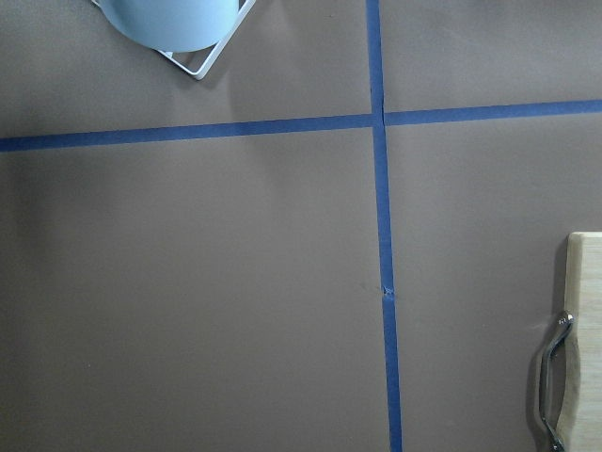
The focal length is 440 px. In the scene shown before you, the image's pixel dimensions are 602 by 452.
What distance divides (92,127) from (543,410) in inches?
16.44

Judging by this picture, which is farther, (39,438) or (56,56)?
(39,438)

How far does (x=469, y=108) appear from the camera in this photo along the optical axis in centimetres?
33.5

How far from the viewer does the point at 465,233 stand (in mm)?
343

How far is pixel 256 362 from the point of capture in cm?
34.6

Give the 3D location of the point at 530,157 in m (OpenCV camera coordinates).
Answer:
(0.177, -0.055, 0.339)

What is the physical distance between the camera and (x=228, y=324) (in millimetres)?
343

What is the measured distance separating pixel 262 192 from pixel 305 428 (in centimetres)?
19.2

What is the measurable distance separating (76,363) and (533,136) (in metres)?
0.397

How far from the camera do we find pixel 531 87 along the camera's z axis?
335 mm

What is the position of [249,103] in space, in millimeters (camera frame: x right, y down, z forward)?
(-39, -95, 331)

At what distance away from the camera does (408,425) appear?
1.157 ft

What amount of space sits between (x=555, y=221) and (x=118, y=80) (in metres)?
0.353

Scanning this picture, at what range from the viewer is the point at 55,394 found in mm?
343

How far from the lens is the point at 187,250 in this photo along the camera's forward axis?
338 mm

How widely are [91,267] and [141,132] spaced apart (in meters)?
0.111

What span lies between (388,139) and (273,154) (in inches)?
3.49

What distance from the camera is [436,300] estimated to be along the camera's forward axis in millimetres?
346

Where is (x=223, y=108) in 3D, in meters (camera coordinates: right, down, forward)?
(-0.059, -0.090, 0.331)
